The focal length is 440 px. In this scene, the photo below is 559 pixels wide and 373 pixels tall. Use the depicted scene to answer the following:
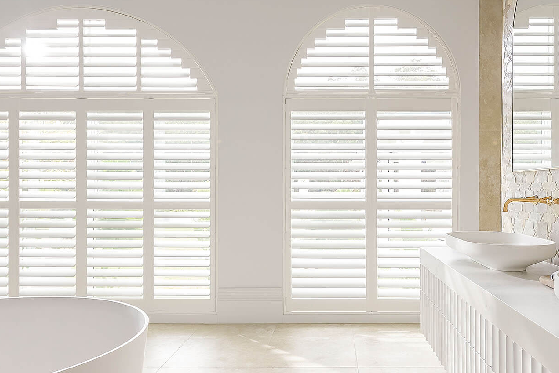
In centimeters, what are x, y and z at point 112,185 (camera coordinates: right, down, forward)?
(-123, -1, 328)

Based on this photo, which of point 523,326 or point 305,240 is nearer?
point 523,326

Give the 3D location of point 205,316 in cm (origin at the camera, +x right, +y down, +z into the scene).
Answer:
(-55, 97, 331)

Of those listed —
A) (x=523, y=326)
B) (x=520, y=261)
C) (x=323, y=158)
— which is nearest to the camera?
(x=523, y=326)

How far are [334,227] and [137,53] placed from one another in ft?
6.36

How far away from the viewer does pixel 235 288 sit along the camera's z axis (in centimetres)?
328

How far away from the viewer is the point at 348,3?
125 inches

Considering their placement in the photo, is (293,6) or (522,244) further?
(293,6)

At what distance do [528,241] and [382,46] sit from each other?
1756 mm

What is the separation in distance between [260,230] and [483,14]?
2.26m

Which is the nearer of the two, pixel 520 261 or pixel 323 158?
pixel 520 261

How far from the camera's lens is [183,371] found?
256 cm

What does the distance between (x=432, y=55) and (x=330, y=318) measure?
2.06 m

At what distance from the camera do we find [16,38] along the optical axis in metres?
3.31

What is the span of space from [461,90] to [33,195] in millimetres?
3243

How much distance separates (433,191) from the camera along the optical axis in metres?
3.20

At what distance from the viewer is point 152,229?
329 cm

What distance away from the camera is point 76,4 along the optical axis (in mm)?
3281

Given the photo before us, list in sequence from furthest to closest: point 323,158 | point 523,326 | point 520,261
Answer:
point 323,158 > point 520,261 > point 523,326

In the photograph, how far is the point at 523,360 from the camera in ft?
4.22

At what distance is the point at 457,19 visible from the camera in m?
3.15

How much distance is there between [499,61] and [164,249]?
111 inches

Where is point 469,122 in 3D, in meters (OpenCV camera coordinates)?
(1.38, -0.47, 3.16)
